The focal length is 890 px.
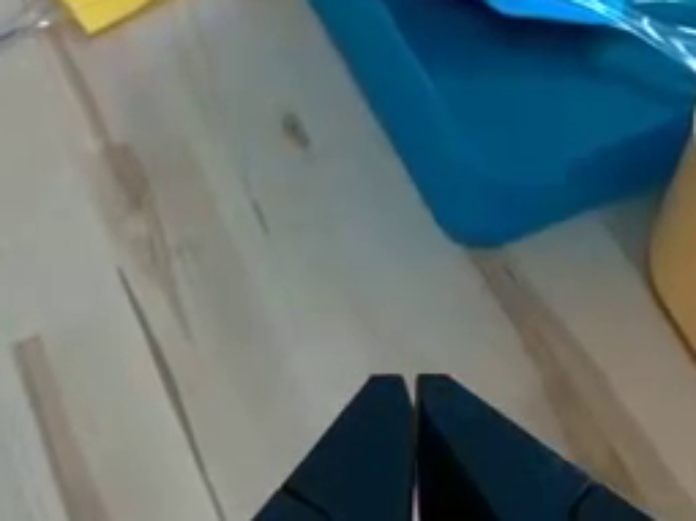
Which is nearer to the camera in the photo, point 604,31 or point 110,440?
point 110,440

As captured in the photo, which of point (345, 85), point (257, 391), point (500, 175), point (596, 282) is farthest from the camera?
point (345, 85)

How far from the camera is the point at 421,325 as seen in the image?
320 mm

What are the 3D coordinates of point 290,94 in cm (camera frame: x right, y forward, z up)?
(-2.3, 36.2, 6.8)

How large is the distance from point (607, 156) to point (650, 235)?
5.7cm

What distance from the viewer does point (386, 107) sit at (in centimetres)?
34.1

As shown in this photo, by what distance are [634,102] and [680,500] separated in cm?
16.3

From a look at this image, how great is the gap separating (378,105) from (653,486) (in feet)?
0.565

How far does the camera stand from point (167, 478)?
0.947ft

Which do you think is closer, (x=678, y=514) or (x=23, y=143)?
(x=678, y=514)

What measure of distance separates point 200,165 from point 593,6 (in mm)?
175

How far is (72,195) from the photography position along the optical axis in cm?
33.4

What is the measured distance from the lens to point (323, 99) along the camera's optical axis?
1.186 ft

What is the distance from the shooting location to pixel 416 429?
91 millimetres

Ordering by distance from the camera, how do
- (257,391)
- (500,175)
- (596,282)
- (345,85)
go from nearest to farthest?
1. (500,175)
2. (257,391)
3. (596,282)
4. (345,85)

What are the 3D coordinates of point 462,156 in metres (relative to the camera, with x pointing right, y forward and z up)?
(0.037, 0.286, 0.033)

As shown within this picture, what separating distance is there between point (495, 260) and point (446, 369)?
0.048 metres

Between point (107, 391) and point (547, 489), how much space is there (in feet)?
0.811

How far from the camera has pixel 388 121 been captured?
0.345 m

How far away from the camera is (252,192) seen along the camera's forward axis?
340 mm

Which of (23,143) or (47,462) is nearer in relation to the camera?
(47,462)

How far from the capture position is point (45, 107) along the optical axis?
351 millimetres

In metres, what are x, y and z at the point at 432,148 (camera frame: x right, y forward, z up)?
(0.029, 0.307, 0.039)
